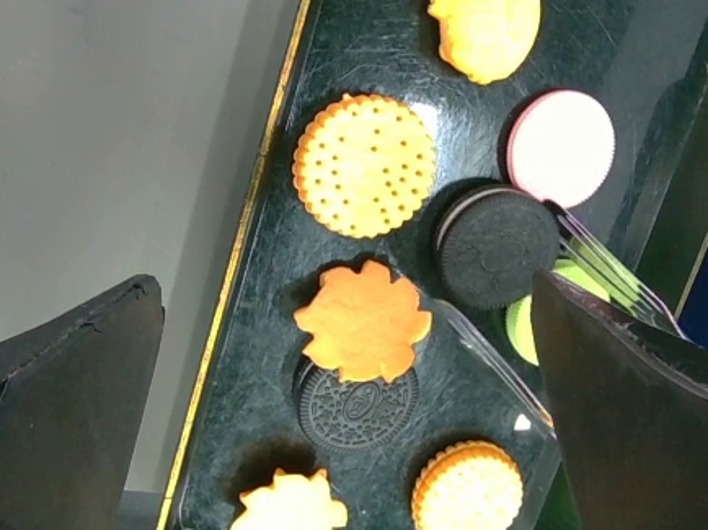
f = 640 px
Would pushing the black cookie located at [496, 237] away from the orange flower-edged cookie located at [366, 320] send it rightward in this image? yes
To guard the black cookie located at [496, 237] against a sideways collision with the orange flower-edged cookie located at [366, 320], on which side of the black cookie located at [496, 237] should a bumper go, left or right? left
